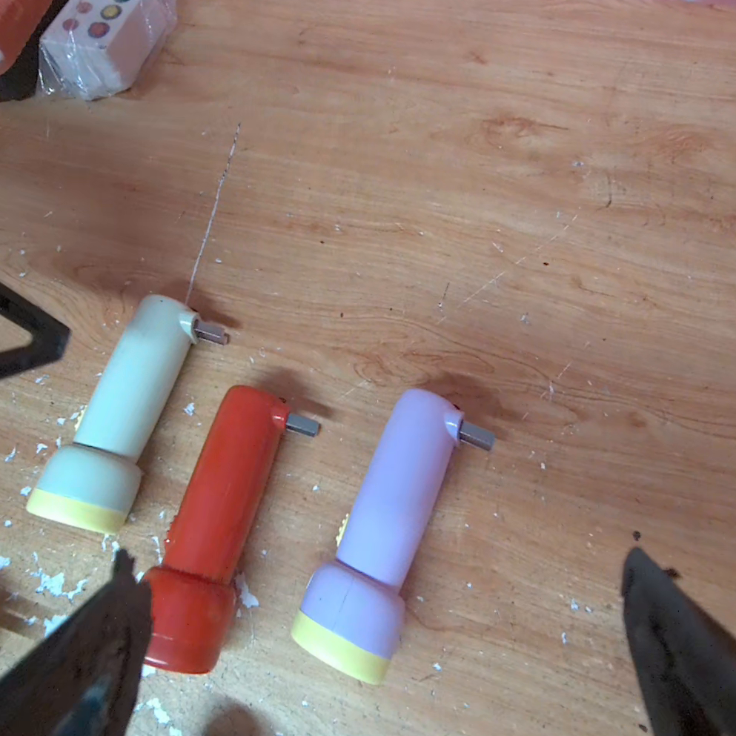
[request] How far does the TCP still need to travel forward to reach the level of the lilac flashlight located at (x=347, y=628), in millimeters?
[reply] 71 mm
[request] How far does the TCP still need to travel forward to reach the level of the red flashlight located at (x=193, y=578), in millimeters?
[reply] 94 mm
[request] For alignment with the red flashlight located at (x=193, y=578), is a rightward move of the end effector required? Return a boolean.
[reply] false
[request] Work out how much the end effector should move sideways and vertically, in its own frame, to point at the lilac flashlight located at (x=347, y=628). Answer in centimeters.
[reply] left by 1.7 cm, down by 11.8 cm
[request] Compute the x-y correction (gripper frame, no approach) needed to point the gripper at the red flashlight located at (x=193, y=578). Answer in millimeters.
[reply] left by 90 mm, down by 120 mm
